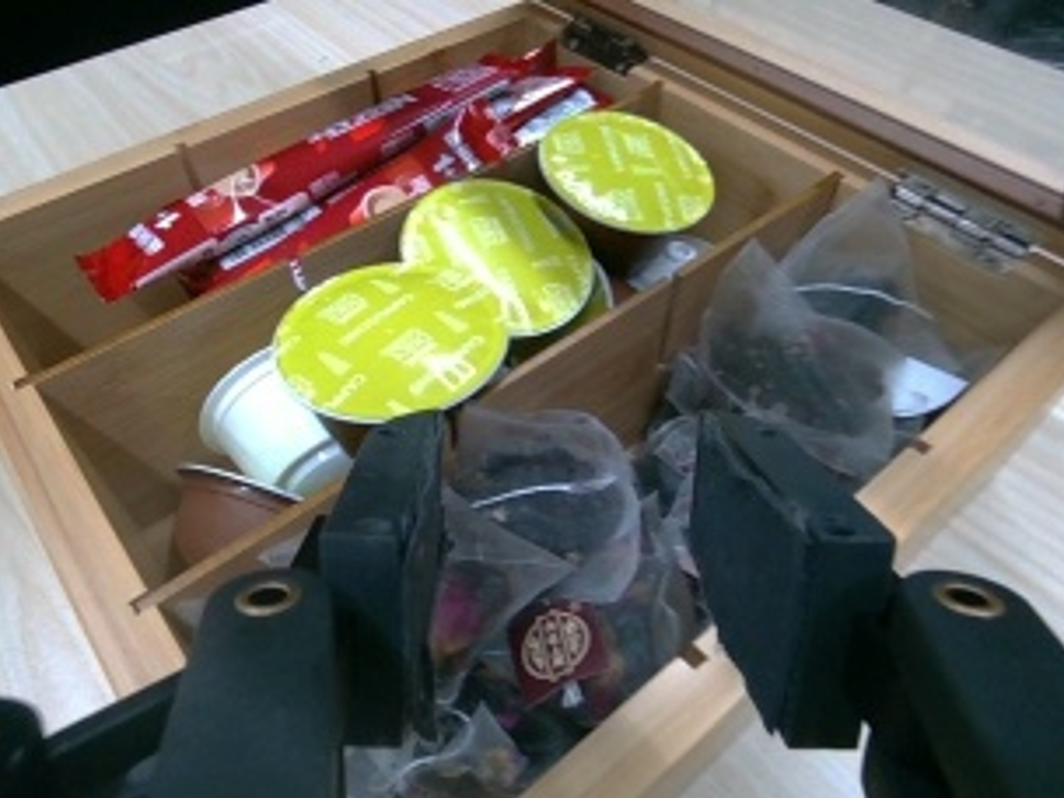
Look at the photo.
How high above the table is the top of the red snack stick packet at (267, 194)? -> 8.1 centimetres.
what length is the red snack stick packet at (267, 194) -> 14.3 centimetres.
